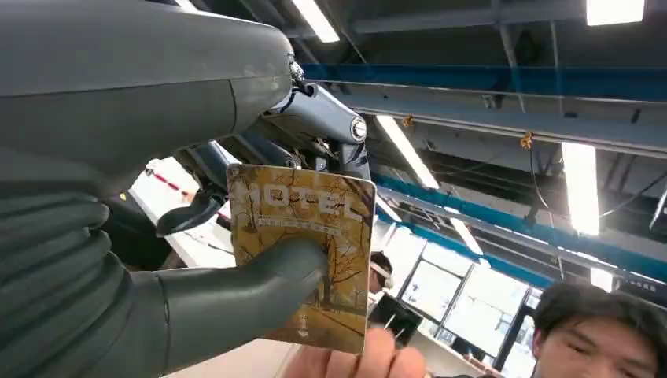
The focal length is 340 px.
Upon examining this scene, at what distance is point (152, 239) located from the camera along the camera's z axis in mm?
833

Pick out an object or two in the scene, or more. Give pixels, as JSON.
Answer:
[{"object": "card", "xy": [346, 250]}]
